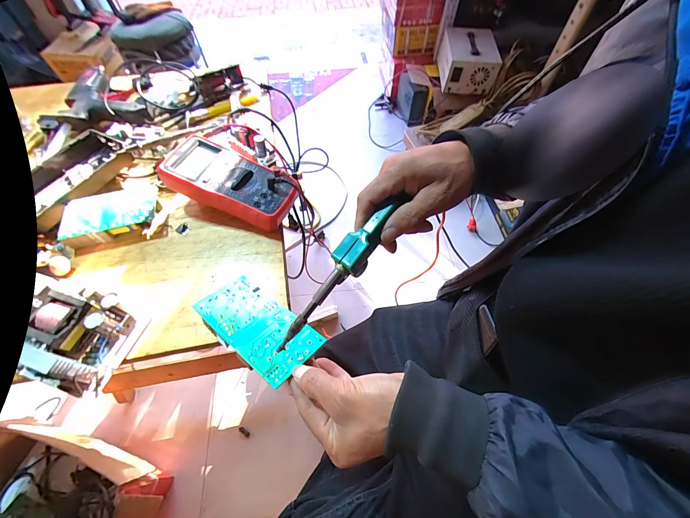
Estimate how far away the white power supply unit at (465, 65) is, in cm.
123.9
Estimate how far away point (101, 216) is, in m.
0.42
